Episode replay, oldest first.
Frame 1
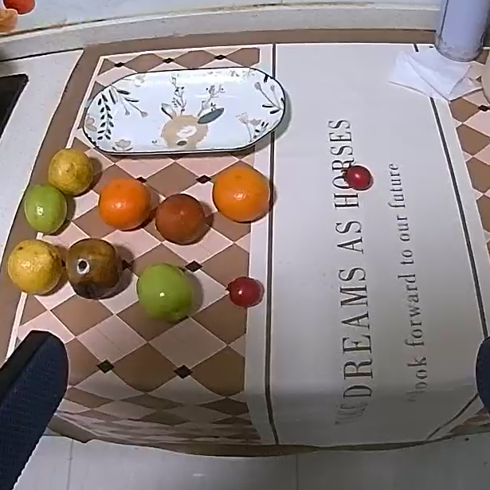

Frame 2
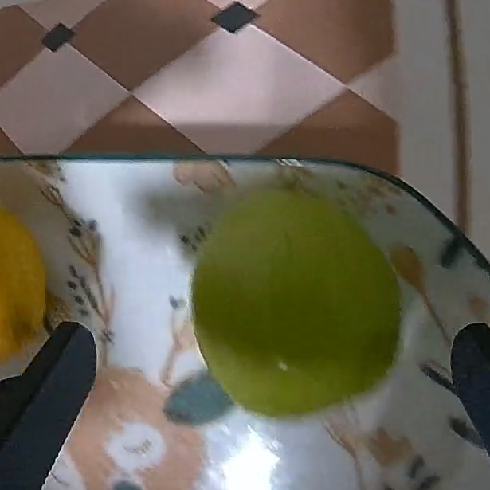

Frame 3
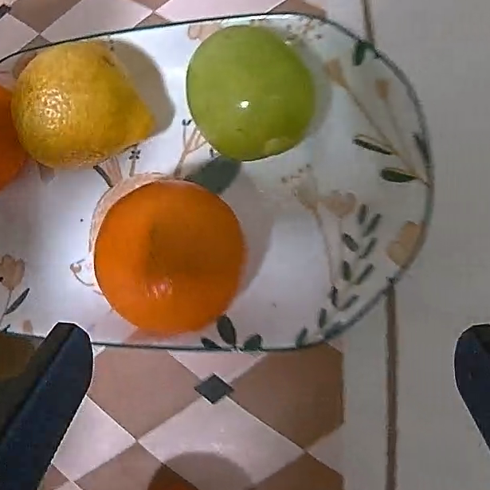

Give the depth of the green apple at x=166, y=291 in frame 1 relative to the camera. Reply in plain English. 47.5 centimetres, roughly.
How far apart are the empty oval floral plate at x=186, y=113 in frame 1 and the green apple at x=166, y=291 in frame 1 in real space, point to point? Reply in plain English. Just about 28.8 centimetres.
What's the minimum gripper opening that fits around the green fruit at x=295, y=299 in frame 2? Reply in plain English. My estimate is 5.3 centimetres.
